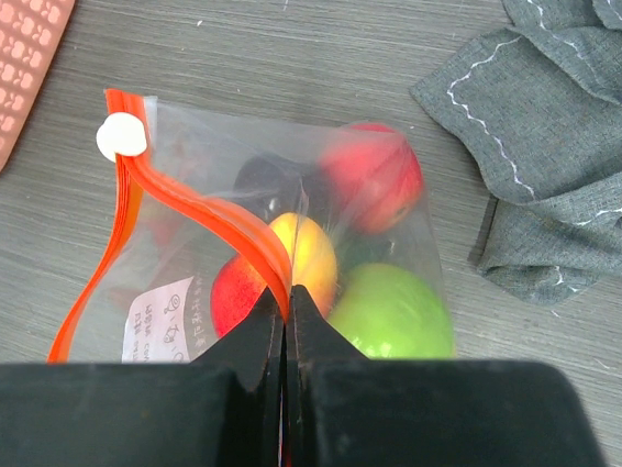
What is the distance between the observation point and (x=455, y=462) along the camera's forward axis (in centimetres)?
3.0

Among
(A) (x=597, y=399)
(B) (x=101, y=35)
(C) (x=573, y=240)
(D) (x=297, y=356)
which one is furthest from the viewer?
(B) (x=101, y=35)

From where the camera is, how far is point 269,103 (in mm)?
380

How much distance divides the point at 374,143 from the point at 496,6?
0.472 ft

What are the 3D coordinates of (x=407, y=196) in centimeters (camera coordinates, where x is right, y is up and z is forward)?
(7.7, 3.0, 35.3)

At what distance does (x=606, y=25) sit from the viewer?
0.981 feet

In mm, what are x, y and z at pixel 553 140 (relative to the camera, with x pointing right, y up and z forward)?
(176, 68, 320)

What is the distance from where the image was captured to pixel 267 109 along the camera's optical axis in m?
0.380

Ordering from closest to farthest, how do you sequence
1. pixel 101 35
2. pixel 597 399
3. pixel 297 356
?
pixel 297 356 < pixel 597 399 < pixel 101 35

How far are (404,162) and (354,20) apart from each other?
0.428 feet

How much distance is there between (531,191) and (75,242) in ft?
1.317

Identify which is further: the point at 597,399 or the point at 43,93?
the point at 43,93

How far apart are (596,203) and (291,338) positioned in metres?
0.270

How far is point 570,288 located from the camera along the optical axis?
0.327 metres

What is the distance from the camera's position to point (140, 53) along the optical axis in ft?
1.318

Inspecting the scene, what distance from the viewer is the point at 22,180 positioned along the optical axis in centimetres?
42.1

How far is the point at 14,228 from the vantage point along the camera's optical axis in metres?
0.421

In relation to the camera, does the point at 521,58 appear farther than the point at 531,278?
Yes

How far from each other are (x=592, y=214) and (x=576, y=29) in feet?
0.452

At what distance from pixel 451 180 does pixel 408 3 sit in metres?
0.152

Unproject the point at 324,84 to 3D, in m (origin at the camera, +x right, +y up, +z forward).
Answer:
(0.012, 0.128, 0.372)

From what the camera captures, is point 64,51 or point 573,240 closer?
point 573,240

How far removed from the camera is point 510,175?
32.6 centimetres
